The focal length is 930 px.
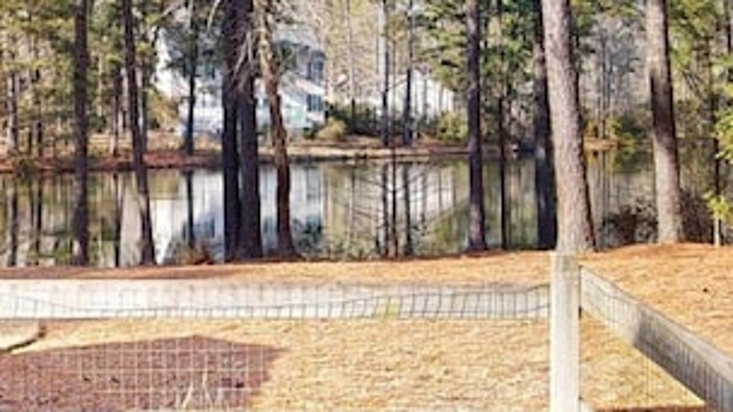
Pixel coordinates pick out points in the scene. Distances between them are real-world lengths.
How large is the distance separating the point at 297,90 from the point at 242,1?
32.8 m

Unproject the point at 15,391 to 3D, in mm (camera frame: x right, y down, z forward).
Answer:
(-1816, 952, 4949)

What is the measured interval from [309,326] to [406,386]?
64.1 inches

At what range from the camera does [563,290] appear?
3400mm

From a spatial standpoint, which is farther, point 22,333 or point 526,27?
point 526,27

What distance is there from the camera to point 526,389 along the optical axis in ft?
16.3

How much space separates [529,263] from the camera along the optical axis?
933cm

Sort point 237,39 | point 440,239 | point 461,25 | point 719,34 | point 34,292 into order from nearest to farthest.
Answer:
1. point 34,292
2. point 237,39
3. point 440,239
4. point 719,34
5. point 461,25

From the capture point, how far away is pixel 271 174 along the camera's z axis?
34390 mm

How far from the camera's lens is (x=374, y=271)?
30.1 ft

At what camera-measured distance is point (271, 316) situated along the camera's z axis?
3.32m

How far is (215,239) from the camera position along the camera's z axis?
21.7m

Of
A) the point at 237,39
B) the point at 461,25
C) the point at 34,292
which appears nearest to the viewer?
the point at 34,292

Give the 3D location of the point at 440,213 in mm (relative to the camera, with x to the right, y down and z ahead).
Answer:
(2032, 174, 25950)

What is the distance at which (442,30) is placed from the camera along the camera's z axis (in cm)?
3546

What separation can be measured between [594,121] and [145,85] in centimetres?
2205

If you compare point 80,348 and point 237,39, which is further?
point 237,39

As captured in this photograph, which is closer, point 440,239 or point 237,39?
point 237,39

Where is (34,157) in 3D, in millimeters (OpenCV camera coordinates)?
(-11241, -1661, 31682)

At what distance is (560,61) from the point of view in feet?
30.9

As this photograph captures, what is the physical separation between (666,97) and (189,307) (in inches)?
359

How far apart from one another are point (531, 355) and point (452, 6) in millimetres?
28984

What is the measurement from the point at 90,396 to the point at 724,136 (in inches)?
236
